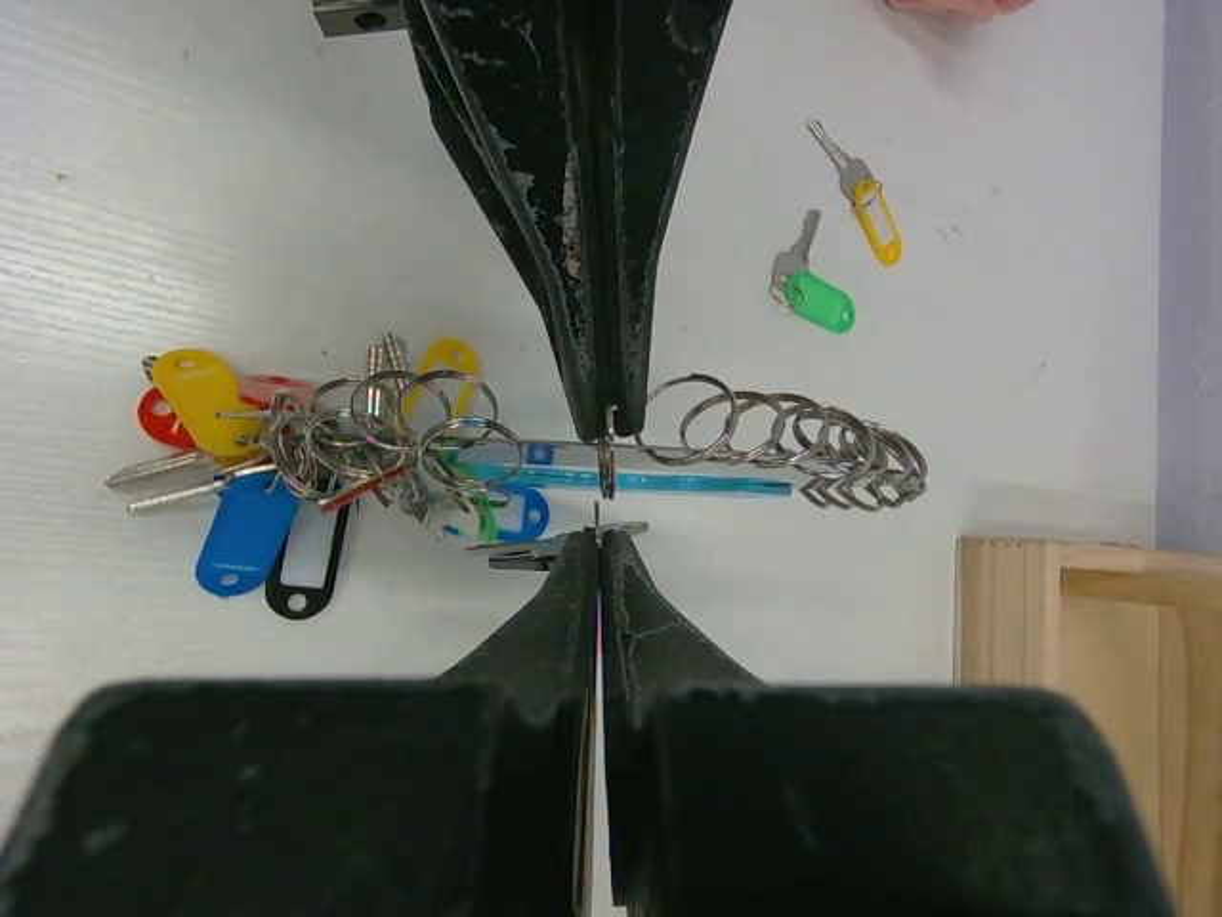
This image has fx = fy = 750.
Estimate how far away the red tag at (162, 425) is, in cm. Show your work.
True span ≈ 1.9 cm
Edges: (143, 398), (179, 450)
Apparent span = √((179 - 143)² + (450 - 398)²) = 63 px
Depth = focal length · true span / apparent span = 750 · 1.9 / 63 = 22.6 cm
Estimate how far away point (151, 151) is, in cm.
23.9
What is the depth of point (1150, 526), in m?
0.53
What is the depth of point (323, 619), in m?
0.26
